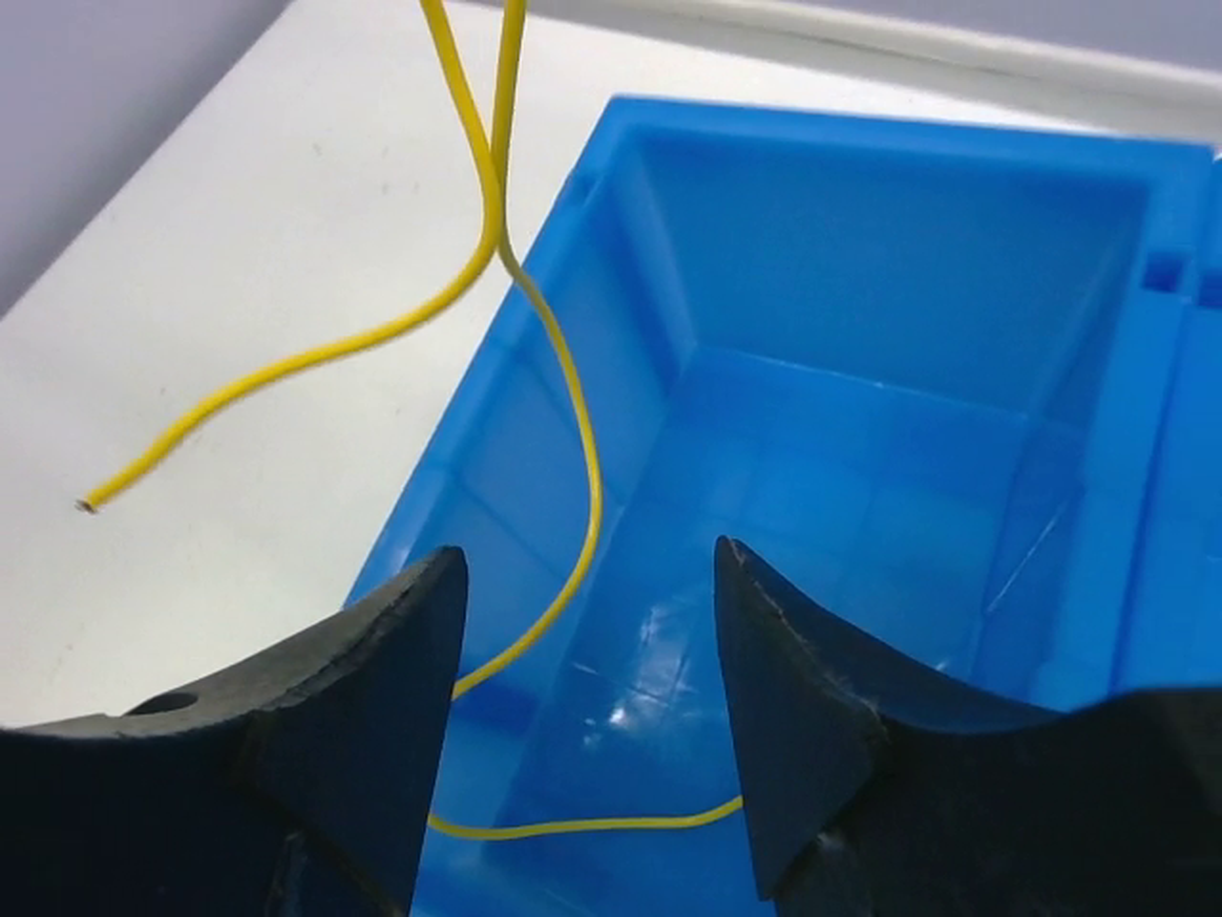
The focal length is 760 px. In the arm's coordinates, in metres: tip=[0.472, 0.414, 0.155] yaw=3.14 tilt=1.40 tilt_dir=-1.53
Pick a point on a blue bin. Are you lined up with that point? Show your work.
Blue bin: at (917, 249)
Going straight down, the gripper lands at: (685, 695)
Gap right in the picture ≈ 0.085 m
Gap up in the picture ≈ 0.100 m
Picture right, in the arm's axes = (cos(yaw), sin(yaw)) = (cos(3.14), sin(3.14)) = (-1.000, 0.002)
Picture up, in the arm's axes = (-sin(yaw), cos(yaw)) = (-0.002, -1.000)
Move = gap right * picture right + gap up * picture up = 0.085 * (-1.000, 0.002) + 0.100 * (-0.002, -1.000) = (-0.085, -0.100) m
Goal = tip + move = (0.472, 0.414) + (-0.085, -0.100) = (0.387, 0.314) m
Length of the move = sqrt((-0.085)^2 + (-0.100)^2) = 0.131 m
Lined up (within 0.02 m)? 0.131 >= 0.02, so no
